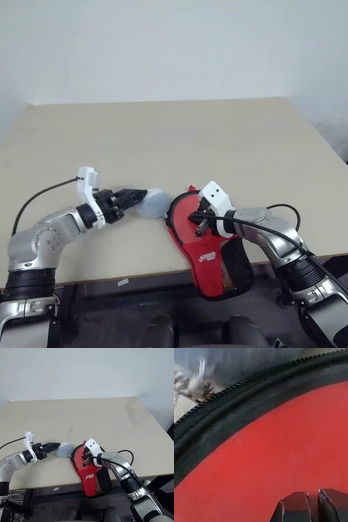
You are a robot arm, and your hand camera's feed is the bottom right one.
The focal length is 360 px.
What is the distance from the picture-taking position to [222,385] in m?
0.120

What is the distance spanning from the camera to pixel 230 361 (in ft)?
0.371

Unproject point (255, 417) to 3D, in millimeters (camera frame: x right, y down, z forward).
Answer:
(-2, -5, 117)

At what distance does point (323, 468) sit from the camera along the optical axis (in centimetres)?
10.7

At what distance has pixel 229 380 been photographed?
4.70 inches

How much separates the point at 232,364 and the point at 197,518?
4.9 cm

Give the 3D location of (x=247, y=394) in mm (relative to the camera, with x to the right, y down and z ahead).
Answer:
(-4, -13, 116)

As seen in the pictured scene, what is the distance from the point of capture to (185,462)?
11.0cm

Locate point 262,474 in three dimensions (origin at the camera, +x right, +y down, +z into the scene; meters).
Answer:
(0.001, 0.012, 0.107)

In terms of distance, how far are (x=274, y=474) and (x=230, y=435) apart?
1.9cm

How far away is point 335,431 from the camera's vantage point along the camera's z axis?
0.113 m

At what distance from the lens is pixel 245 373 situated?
0.119m

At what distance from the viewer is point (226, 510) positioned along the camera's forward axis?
0.102 meters

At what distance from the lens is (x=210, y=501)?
0.339 feet
